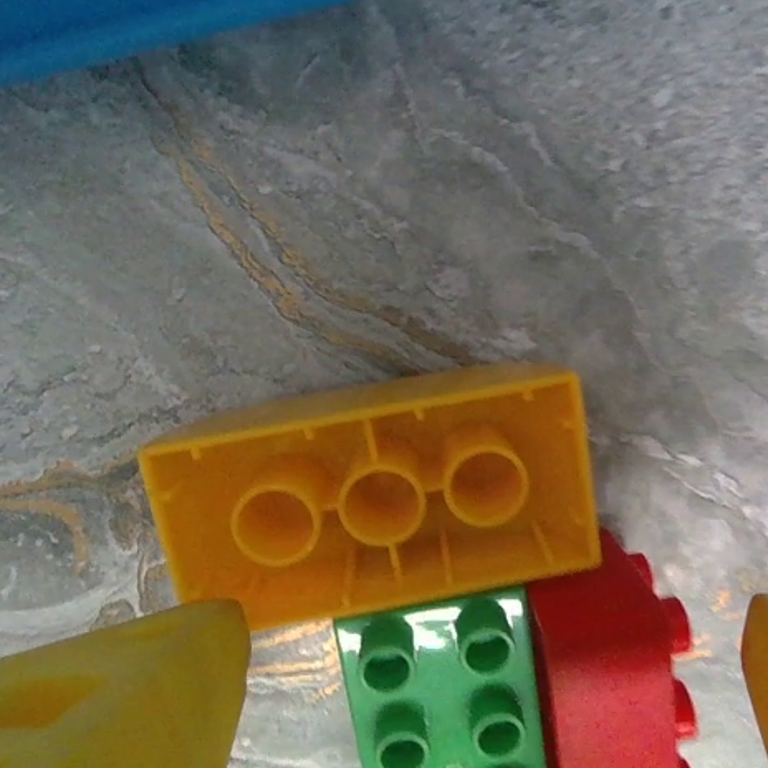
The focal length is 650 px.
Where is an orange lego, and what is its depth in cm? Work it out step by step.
Pixel: (411, 490)
Opposite edges: (161, 535), (588, 460)
Size in pixels = sqrt((588 - 161)^2 + (535 - 460)^2) = 434 px
Actual size: about 6.3 cm
Distance from the camera = focal length * actual size / size in pixels = 650 * 6.3 / 434 = 9.4 cm
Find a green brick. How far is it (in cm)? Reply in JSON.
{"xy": [439, 672], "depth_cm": 10.6}
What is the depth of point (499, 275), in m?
0.11
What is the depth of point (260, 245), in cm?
10.8
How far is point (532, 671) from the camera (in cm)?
10.8
